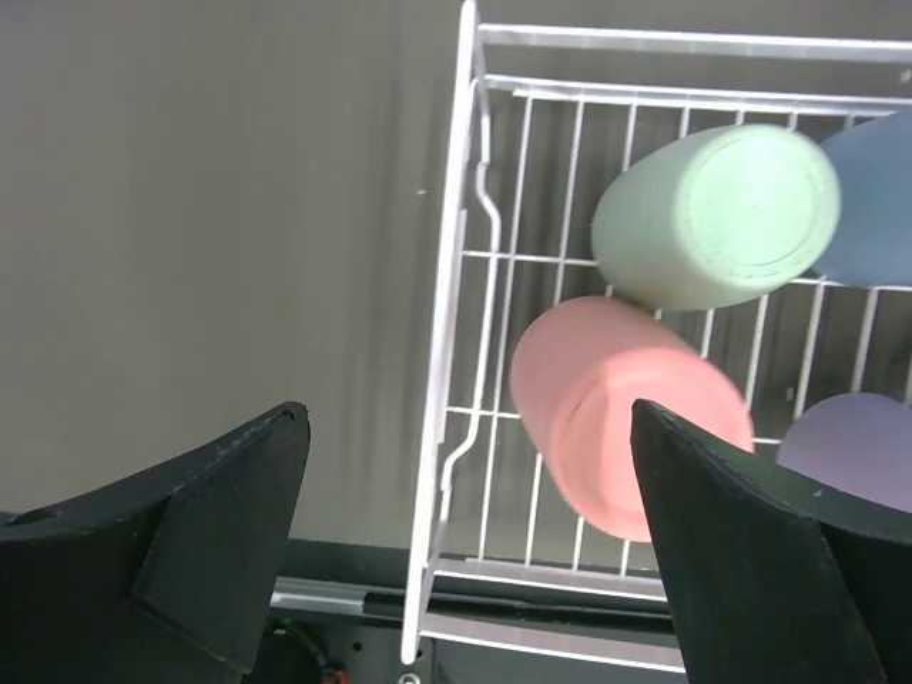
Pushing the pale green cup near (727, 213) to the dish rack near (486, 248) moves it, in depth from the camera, farther
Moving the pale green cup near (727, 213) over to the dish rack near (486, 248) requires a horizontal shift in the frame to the left.
